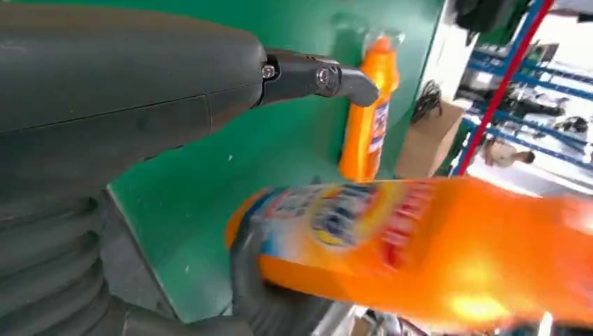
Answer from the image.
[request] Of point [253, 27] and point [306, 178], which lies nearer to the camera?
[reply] point [253, 27]
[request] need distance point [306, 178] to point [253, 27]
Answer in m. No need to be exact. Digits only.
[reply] 0.30
